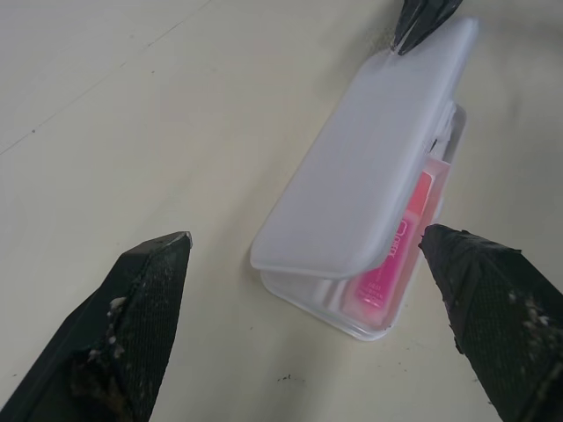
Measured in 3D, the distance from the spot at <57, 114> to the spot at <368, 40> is 27 cm.
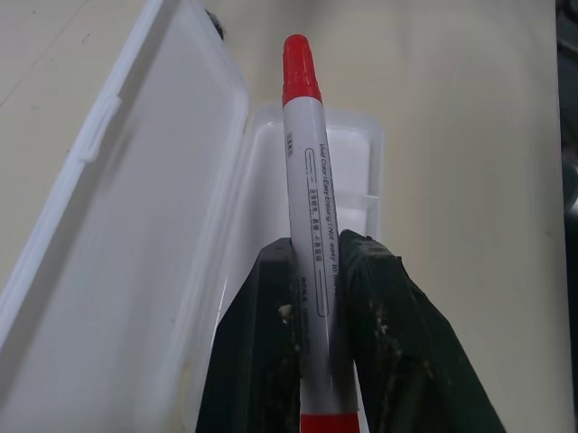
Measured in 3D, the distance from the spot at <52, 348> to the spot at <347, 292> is 10 cm.
